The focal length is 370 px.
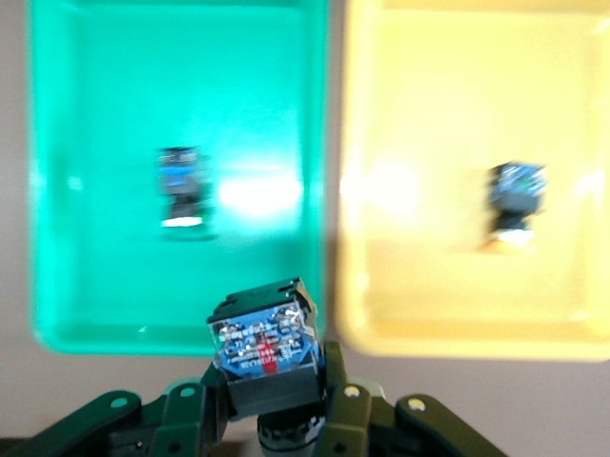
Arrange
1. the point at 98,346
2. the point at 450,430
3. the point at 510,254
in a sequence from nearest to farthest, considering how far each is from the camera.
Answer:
the point at 450,430
the point at 98,346
the point at 510,254

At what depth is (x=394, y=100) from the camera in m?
0.34

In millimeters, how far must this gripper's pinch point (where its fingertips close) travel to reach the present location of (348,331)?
173

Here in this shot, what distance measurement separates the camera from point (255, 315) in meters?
0.13

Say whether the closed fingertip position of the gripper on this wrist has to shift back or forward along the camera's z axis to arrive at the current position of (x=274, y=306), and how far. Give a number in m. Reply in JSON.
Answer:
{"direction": "back", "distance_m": 0.032}

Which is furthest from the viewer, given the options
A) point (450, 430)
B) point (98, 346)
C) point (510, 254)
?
point (510, 254)

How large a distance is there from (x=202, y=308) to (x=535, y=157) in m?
0.34

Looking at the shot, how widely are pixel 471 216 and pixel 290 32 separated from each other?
0.783 feet

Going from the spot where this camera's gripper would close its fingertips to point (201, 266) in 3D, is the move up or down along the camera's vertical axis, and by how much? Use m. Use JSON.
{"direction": "up", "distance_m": 0.026}

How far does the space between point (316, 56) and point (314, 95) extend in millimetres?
33

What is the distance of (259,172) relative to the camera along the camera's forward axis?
1.117 ft

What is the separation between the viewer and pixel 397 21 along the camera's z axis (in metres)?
0.34

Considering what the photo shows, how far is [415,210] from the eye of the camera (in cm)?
34.3

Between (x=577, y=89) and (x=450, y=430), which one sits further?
(x=577, y=89)

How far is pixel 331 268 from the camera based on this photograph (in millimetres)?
342

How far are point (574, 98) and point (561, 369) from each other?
0.26 meters

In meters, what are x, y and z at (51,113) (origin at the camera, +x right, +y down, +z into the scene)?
(-0.225, -0.103, 0.322)

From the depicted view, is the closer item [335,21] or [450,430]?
[450,430]

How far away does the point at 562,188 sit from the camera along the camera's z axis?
0.34 m

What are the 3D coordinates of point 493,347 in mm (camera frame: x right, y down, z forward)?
(165, 104, 326)

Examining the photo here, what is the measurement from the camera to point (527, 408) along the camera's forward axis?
35.0cm

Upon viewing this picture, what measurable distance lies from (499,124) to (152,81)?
1.063ft

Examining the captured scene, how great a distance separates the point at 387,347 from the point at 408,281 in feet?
0.21

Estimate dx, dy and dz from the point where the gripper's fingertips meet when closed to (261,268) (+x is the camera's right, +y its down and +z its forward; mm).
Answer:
(-32, -24, 180)

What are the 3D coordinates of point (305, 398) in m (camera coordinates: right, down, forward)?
(-0.001, 0.059, 0.129)

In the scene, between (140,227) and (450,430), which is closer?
(450,430)

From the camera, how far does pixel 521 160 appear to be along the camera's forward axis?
0.34 m
